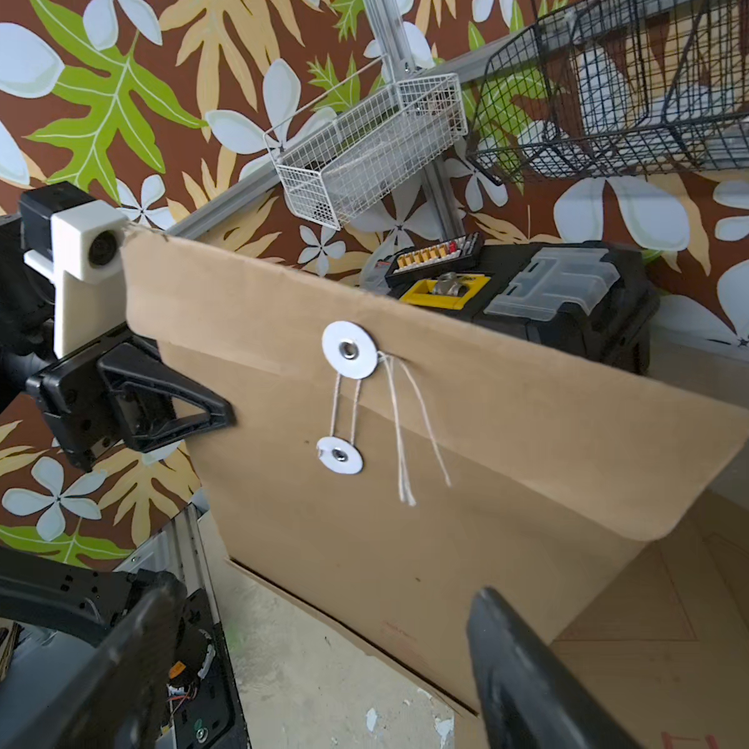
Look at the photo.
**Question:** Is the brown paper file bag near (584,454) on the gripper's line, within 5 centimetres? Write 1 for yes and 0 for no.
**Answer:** 0

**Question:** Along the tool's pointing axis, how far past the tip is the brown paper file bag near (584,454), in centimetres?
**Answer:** Ignoring sideways offset, the brown paper file bag near (584,454) is ahead of the fingertips along the gripper's pointing direction by 4.5 centimetres.

